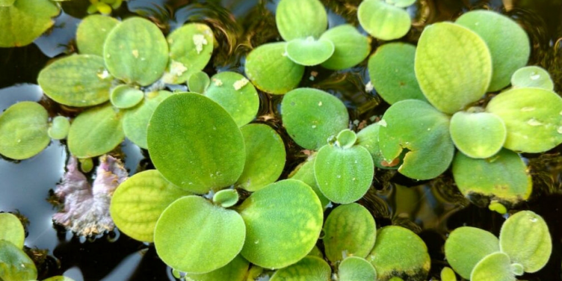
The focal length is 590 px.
For this image, determine the depth of the debris on water near column 89, row 196. Answer in a sentence. Answer: The distance between the camera and the debris on water near column 89, row 196 comes out to 6.9 in.
Report the depth value at the point at column 16, row 133. Answer in a sentence. Answer: The estimated depth of the point at column 16, row 133 from the camera is 6.9 in.
which one closer to camera, the point at column 527, row 15 or the rounded green leaf near column 195, row 143? Answer in a sentence. Answer: Out of the point at column 527, row 15 and the rounded green leaf near column 195, row 143, closest to the camera is the rounded green leaf near column 195, row 143.
the depth at the point at column 3, row 156? Answer in a sentence. Answer: Along the camera's viewing axis, the point at column 3, row 156 is 6.9 in out.
Tell me how far into the scene the point at column 544, row 239 sits, measured from the camera. Answer in a sentence. Answer: The point at column 544, row 239 sits 6.7 in from the camera.
Now find how far the debris on water near column 89, row 196 is from the rounded green leaf near column 195, row 143. Answer in a sentence. Answer: The real-world distance between the rounded green leaf near column 195, row 143 and the debris on water near column 89, row 196 is approximately 1.7 in.
